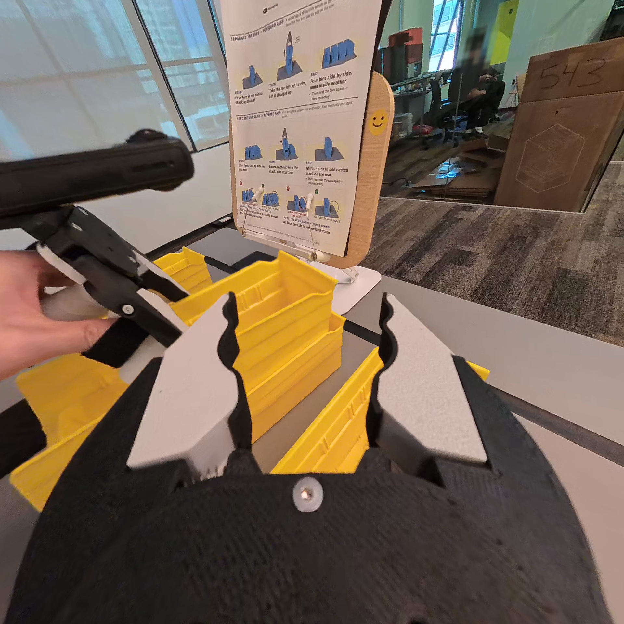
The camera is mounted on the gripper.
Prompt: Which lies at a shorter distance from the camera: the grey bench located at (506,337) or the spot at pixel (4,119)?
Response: The grey bench located at (506,337).

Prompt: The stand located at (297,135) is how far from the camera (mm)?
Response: It's about 386 mm away.

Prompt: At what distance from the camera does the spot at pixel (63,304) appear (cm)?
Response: It's about 17.3 cm away.

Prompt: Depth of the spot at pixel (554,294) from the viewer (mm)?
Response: Somewhere near 1387 mm.

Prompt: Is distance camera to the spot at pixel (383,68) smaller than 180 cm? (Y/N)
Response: N.

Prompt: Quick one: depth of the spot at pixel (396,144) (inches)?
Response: About 185.0 in.

